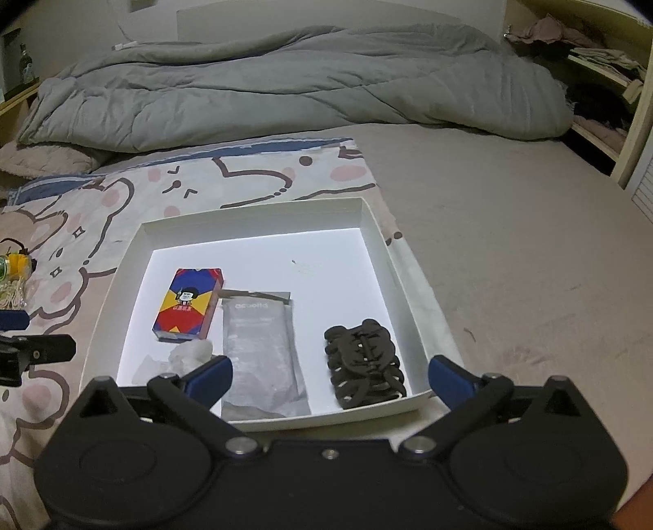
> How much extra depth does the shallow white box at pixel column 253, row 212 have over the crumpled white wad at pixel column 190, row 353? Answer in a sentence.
Depth difference is 12.9 centimeters.
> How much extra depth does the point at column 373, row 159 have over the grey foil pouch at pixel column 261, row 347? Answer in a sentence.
Depth difference is 32.0 centimeters.
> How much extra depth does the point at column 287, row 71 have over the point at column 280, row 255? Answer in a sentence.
Depth difference is 25.9 centimeters.
